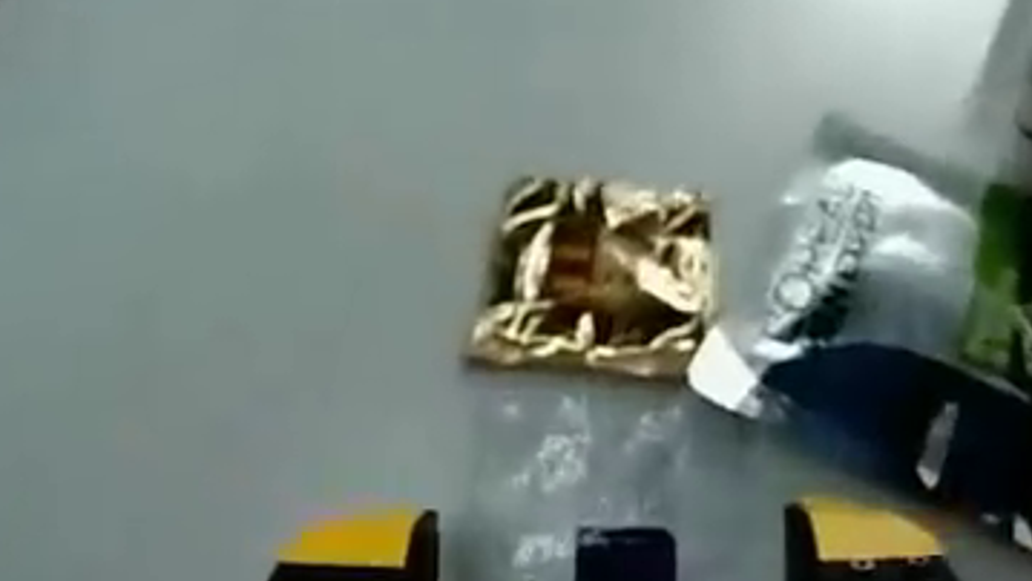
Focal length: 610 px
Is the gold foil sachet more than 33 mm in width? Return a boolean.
True
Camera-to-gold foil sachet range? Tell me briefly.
About 167 mm from the camera.
